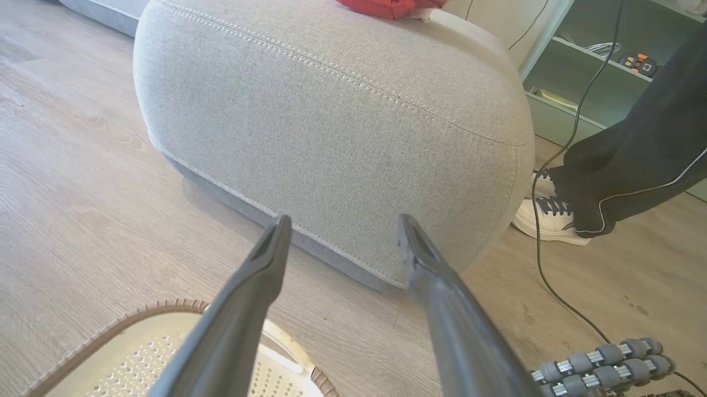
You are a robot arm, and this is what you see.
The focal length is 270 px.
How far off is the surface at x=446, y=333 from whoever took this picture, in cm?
6.6 cm
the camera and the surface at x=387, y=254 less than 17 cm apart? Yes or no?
no
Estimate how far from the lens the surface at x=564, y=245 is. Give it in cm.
76.0 cm
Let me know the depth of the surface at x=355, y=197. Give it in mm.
317 mm
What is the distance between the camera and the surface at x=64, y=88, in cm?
67.1 cm
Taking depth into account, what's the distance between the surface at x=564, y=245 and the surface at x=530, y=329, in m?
0.372 m
